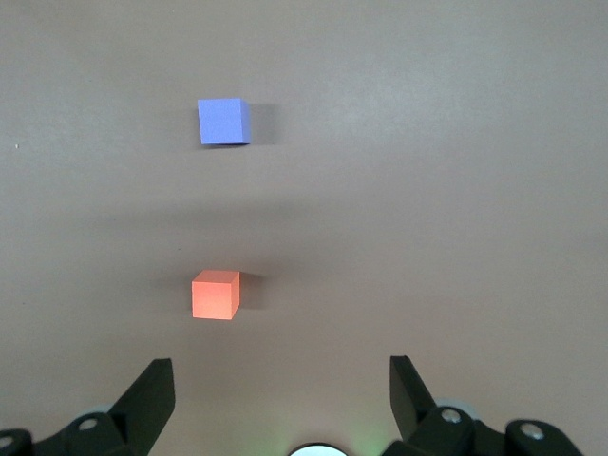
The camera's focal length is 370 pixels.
The blue block seen at (224, 116): how wide?
=> roughly 70 millimeters
camera to the blue block seen at (224, 116) distance pls
=> About 509 millimeters from the camera.
camera to the orange block seen at (216, 289) distance pls
=> It's 566 millimeters away.
